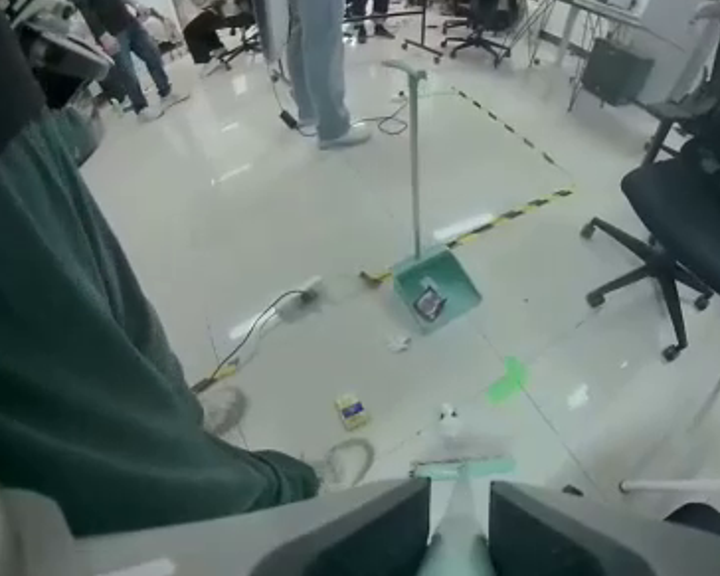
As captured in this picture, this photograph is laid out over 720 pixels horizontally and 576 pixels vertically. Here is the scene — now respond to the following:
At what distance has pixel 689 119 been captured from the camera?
1.884 ft

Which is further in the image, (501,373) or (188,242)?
(188,242)

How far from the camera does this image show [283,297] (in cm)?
116.9

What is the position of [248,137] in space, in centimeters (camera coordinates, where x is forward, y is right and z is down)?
(195.4, -75.3, -96.4)

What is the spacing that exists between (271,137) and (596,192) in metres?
1.917

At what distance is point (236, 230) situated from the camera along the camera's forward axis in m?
1.437

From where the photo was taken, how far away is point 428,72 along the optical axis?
2.277 m

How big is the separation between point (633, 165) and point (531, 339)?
1.613 meters

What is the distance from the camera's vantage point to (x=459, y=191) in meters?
1.350

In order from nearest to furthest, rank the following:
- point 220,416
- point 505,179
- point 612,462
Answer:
point 612,462 < point 220,416 < point 505,179

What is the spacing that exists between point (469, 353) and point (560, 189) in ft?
3.484

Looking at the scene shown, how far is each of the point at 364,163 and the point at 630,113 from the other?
245.1 cm

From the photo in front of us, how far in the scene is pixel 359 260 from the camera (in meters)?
1.205

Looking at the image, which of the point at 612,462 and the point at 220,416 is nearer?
the point at 612,462

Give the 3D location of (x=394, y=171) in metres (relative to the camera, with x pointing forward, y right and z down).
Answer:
(1.495, 0.152, -0.585)

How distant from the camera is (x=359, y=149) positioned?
1.654m

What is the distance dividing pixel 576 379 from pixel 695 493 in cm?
63.6

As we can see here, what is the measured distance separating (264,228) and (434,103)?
140.9 centimetres

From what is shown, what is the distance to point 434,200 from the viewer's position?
4.380 feet

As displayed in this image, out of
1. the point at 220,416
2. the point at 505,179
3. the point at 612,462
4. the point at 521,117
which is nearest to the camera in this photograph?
the point at 612,462

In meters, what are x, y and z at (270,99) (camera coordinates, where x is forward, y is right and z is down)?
(2.275, -0.754, -1.437)

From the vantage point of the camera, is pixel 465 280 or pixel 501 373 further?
pixel 465 280

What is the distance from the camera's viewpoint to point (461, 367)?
890 millimetres
